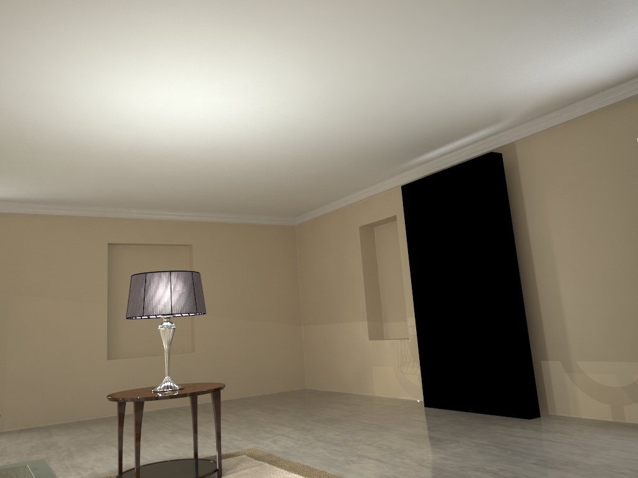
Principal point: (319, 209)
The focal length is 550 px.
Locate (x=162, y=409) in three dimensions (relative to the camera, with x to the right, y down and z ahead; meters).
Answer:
(-1.79, 2.30, 6.34)

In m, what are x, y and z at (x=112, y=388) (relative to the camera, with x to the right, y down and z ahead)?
(-2.31, 2.01, 6.18)

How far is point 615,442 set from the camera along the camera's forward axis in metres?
3.33

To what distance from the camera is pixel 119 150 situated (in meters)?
4.62

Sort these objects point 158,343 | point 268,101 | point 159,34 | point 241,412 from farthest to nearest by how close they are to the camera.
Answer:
point 158,343 > point 241,412 > point 268,101 > point 159,34

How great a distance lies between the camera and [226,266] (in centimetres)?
722

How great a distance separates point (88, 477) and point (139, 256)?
3.63 meters

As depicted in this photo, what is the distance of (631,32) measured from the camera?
3.23 meters

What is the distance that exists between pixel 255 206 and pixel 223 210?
0.43m

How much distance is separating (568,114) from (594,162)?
438 millimetres

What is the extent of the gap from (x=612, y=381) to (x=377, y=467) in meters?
1.95

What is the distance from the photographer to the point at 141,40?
295 cm

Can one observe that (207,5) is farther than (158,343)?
No

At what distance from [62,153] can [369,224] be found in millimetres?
3404

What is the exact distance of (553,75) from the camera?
376 cm

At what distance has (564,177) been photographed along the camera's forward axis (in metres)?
4.35

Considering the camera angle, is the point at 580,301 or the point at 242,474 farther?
the point at 580,301

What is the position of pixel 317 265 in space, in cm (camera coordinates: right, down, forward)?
(-2, 75, 738)

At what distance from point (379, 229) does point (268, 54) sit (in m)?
3.80

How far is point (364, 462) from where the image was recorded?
10.8 ft

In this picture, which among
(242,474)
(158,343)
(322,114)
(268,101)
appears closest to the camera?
(242,474)

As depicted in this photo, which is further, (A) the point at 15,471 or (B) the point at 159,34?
(A) the point at 15,471

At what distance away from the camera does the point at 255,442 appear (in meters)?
4.11
